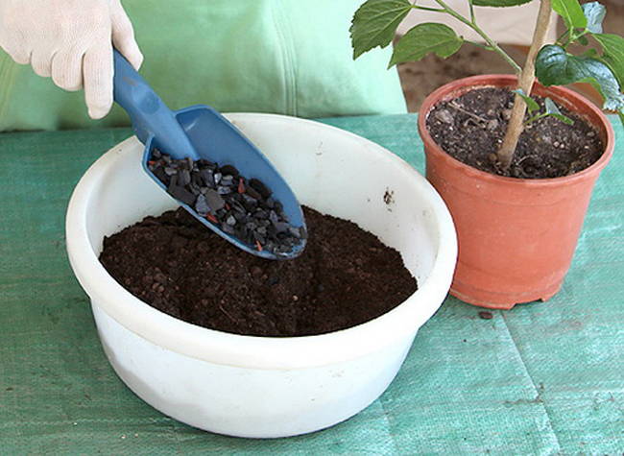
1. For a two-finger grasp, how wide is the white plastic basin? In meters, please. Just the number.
0.247
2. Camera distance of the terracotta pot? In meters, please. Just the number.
0.846
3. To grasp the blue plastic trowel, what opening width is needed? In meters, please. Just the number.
0.068
